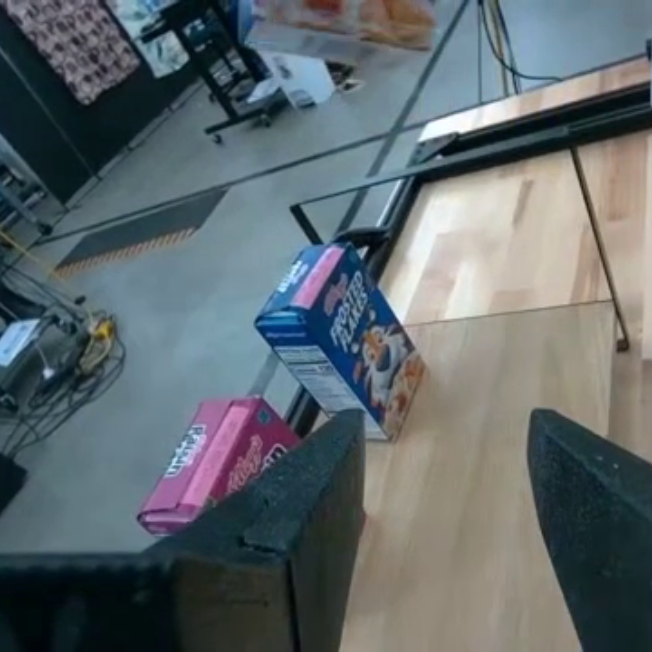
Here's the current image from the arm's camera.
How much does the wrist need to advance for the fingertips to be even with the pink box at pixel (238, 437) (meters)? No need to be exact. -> 0.15 meters.
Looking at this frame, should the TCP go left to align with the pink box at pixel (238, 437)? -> yes
